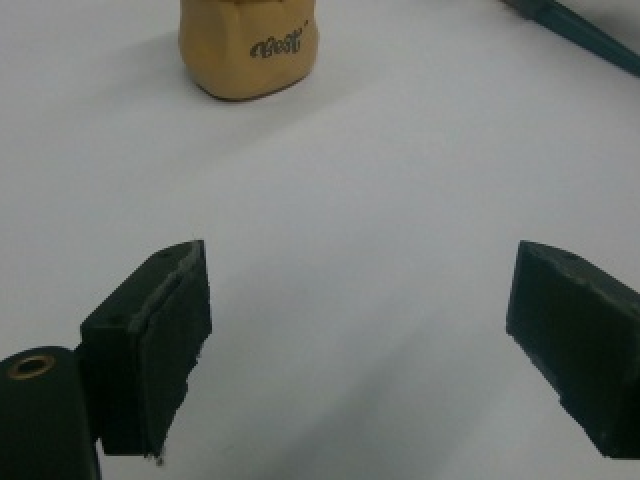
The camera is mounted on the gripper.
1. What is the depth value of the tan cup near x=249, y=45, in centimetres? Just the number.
23.7
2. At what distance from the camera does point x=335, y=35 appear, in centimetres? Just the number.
32.2
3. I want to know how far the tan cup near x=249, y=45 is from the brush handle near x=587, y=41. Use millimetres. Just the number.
263
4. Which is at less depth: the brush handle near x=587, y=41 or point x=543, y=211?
point x=543, y=211
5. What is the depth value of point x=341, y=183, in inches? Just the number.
9.2
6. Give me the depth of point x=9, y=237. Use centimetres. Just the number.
20.1
